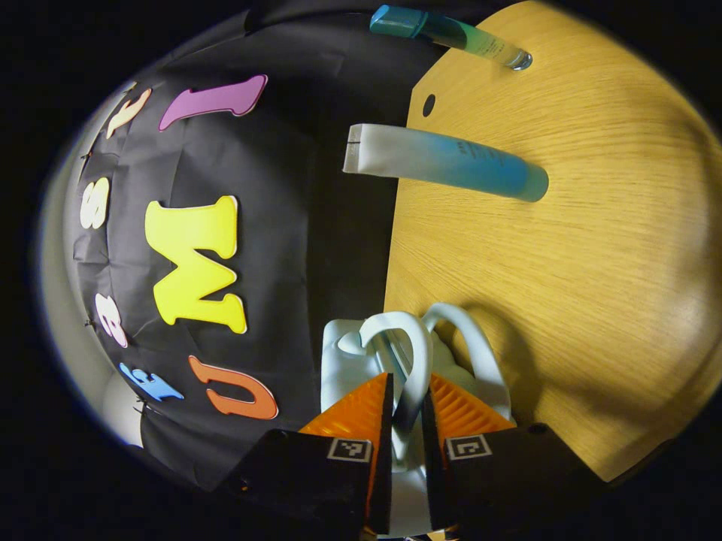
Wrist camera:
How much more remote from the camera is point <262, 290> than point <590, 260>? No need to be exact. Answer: Around 419mm.
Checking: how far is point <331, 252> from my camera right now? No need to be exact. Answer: Around 486mm.
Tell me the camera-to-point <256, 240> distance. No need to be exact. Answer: Around 466mm.
